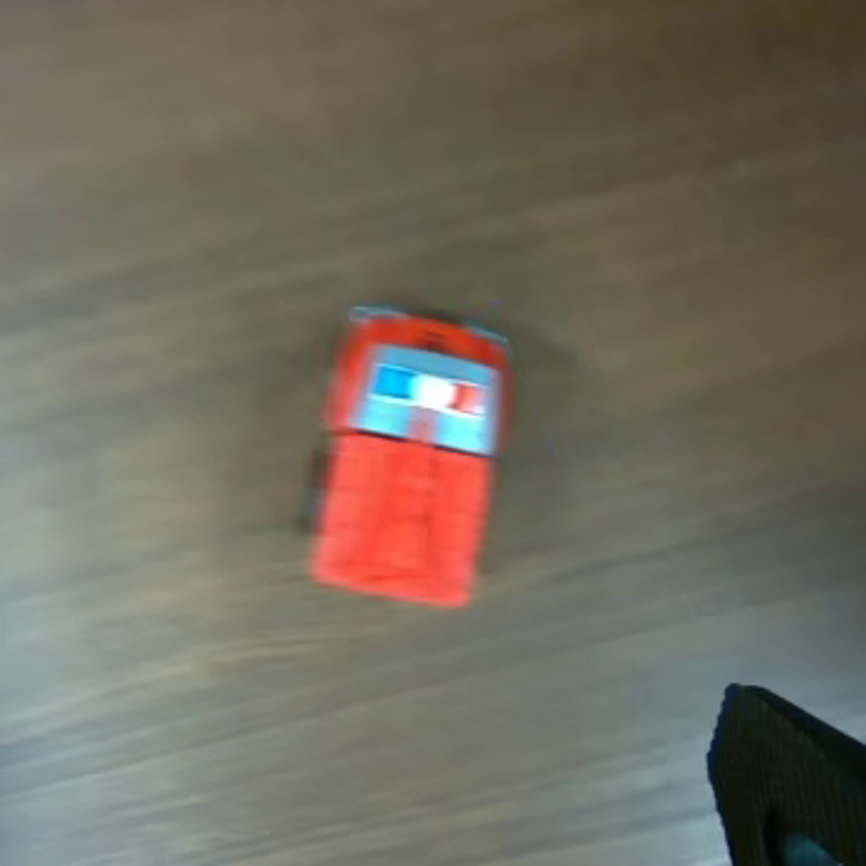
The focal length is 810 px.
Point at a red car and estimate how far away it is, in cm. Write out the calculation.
Position in the image: (409, 458)
Edges: (330, 443), (491, 470)
Apparent size = sqrt((491 - 330)^2 + (470 - 443)^2) = 163 px
True size: about 5.0 cm
Depth = focal length * true size / apparent size = 810 * 5.0 / 163 = 24.8 cm
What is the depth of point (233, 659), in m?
0.308
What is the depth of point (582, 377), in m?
0.318
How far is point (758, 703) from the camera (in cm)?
8.5
